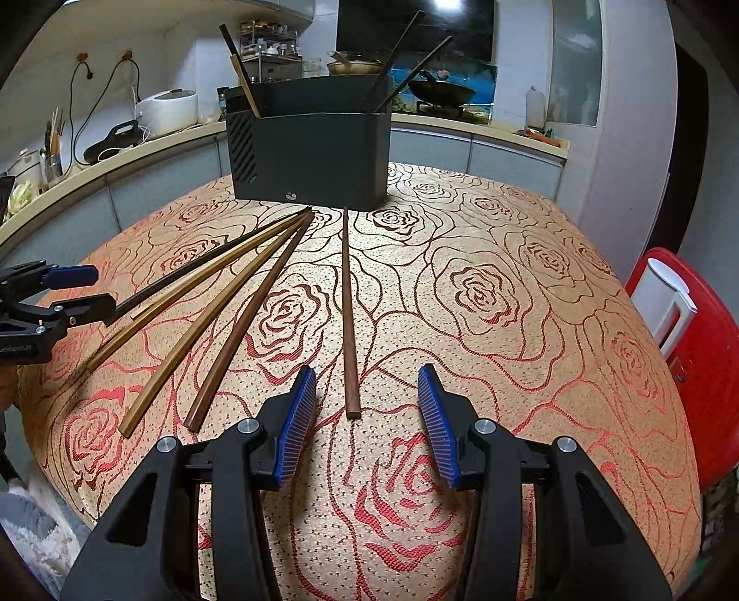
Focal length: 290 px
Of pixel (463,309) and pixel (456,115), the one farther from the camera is pixel (456,115).
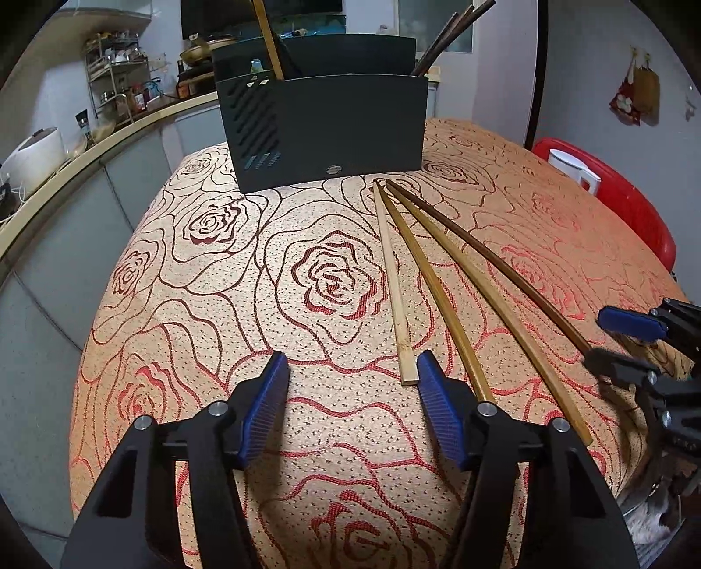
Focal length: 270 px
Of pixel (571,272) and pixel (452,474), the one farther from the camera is pixel (571,272).
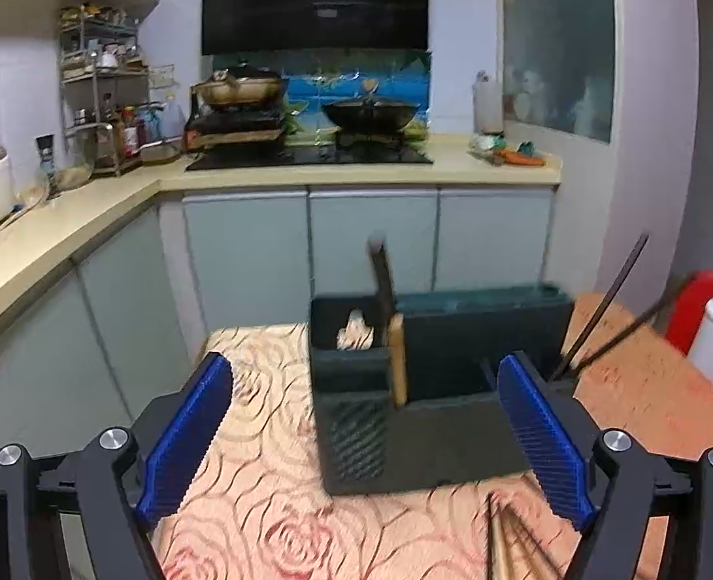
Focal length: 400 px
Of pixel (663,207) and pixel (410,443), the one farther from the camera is pixel (663,207).
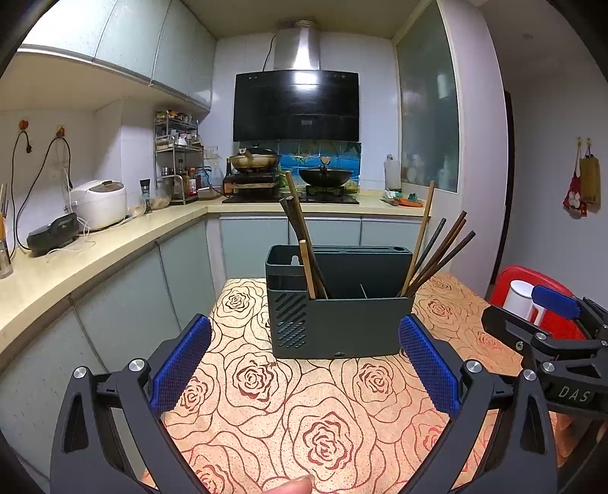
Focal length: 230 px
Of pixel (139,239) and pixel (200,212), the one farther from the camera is pixel (200,212).
